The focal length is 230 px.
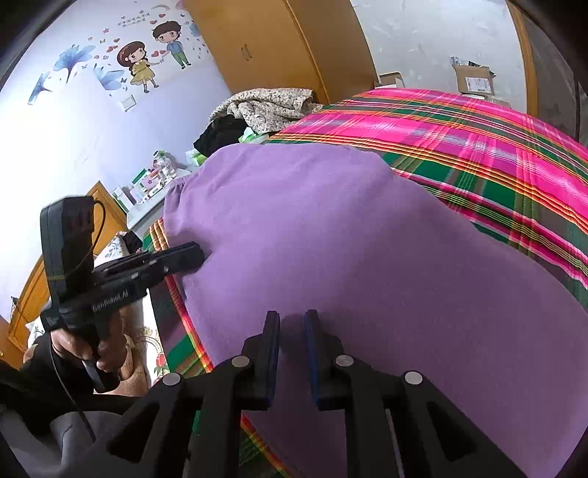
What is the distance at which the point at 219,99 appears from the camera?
4.061ft

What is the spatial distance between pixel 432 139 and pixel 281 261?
0.848 ft

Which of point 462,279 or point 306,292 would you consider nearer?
point 462,279

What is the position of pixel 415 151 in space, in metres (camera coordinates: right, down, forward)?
(0.147, -0.126, 0.216)

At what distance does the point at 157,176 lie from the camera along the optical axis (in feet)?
3.33

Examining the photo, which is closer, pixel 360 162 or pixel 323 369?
pixel 323 369

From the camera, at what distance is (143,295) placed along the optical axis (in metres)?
0.15

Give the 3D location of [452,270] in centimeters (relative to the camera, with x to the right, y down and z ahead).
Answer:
(9.5, 0.7, 10.8)

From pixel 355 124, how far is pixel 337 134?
48mm

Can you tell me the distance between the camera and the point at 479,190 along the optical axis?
0.482 ft

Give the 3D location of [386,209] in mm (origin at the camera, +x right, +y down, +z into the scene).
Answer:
(70, -36, 154)

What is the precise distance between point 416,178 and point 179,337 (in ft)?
0.86

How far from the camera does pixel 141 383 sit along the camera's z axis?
0.46 meters

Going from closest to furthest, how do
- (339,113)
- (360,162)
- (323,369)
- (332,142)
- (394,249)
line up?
(323,369), (394,249), (360,162), (332,142), (339,113)

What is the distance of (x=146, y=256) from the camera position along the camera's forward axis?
205mm

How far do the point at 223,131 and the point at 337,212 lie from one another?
34.32 inches

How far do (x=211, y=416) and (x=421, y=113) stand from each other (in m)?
0.47

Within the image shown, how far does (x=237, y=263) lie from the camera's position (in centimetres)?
18.3

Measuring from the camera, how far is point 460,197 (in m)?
0.15

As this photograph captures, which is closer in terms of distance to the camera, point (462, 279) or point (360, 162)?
point (462, 279)

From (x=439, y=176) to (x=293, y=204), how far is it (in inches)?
5.89

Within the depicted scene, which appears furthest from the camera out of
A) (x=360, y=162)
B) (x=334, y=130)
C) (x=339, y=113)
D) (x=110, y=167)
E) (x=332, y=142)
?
(x=110, y=167)

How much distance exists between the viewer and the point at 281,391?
0.11 metres
